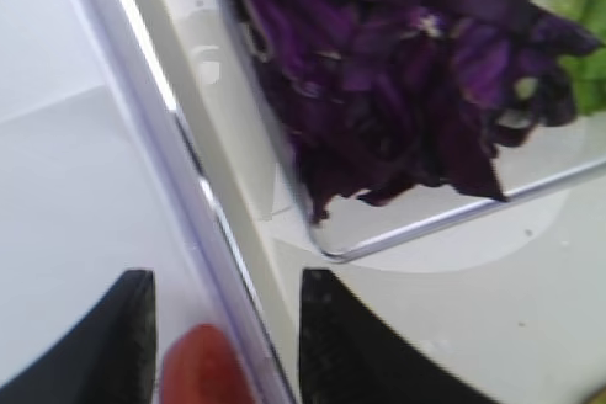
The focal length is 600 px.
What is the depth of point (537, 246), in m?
0.247
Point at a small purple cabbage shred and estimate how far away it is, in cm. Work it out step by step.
Position in the image: (397, 24)
Opposite edges: (254, 65), (579, 27)
Span in pixels = sqrt((579 - 254)^2 + (65 - 27)^2) = 327 px
Actual span ≈ 10.6 cm
Depth = focal length * actual span / span in pixels = 600 * 10.6 / 327 = 19.4 cm
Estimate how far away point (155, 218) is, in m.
0.250
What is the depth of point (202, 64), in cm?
23.3
